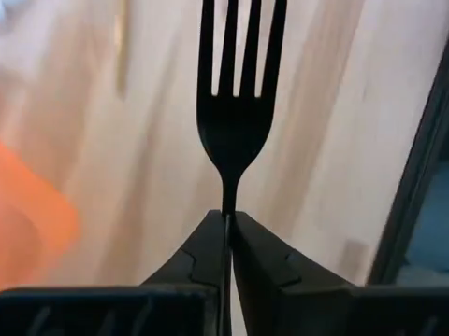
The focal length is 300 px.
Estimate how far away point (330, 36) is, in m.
0.22
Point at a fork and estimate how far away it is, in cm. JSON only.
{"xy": [233, 117], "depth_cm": 9.4}
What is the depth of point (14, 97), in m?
0.22
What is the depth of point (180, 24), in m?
0.22
